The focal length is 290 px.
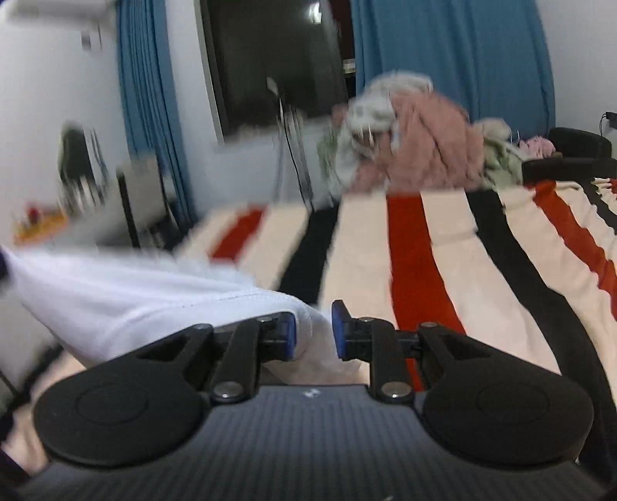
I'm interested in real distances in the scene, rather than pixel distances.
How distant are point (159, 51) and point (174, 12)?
1.142 feet

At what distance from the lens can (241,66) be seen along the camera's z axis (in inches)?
67.45

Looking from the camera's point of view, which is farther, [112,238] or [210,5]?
[210,5]

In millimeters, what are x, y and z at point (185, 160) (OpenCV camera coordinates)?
(-954, -586, 1926)

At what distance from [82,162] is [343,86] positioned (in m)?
1.801

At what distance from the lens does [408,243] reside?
527 mm

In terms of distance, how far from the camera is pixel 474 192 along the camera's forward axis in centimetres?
64.0

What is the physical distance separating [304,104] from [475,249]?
5.381 feet

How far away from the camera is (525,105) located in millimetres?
1349

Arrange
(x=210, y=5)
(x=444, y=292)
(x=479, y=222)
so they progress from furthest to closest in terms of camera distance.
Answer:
(x=210, y=5), (x=479, y=222), (x=444, y=292)

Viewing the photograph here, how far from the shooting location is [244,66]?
171.4 cm

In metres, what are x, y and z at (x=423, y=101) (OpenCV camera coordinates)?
(0.490, -0.613, 1.112)

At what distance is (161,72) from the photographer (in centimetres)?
162.5

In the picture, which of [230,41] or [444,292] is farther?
[230,41]

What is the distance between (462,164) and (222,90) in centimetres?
166.1

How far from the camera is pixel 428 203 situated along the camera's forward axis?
25.55 inches

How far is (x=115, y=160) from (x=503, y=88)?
8.957ft

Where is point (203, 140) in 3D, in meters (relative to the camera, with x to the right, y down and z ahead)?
(-0.798, -0.709, 1.879)

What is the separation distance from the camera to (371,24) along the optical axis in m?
1.337

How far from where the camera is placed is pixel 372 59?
1.429 m

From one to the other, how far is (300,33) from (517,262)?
1908 millimetres

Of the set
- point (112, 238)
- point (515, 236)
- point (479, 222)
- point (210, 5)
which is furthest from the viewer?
point (210, 5)
